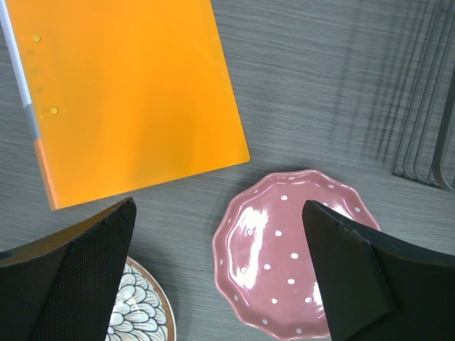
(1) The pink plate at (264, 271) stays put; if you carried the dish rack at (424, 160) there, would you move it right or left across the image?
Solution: Left
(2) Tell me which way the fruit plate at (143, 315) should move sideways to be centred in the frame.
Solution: Right
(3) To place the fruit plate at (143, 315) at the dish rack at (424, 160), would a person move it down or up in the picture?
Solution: Up
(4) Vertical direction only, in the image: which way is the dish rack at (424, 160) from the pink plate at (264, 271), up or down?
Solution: Up
